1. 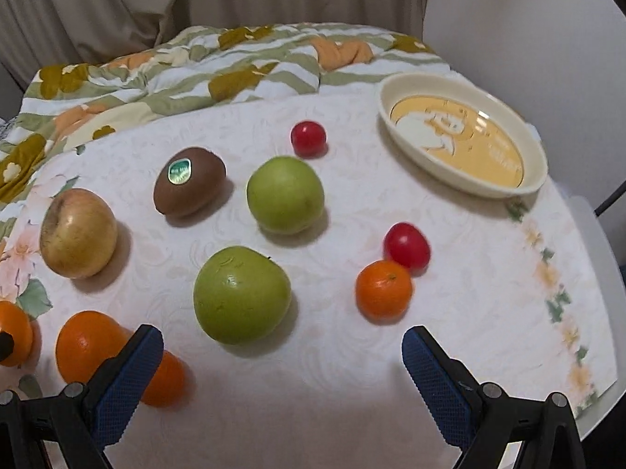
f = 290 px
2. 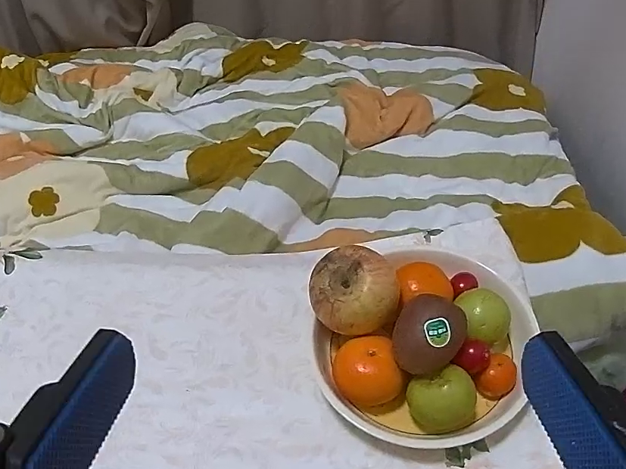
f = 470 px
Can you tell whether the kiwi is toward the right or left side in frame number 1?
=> left
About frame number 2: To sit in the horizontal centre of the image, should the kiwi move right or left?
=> left
